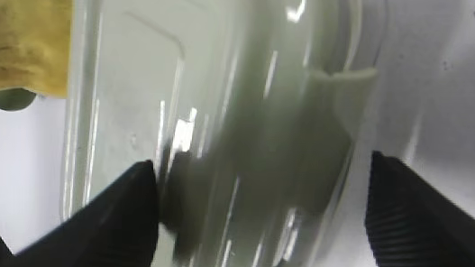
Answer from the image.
**Question:** Work out how much the end effector should move sideways and vertically to point at the pear @ 22,23. (in inches)
**Answer:** Shift it 3.9 inches to the left and 0.9 inches up.

**Question:** How far should I advance the hand so its fingertips are level with the pear @ 22,23 (inches)?
**Answer:** 3.4 inches ahead.

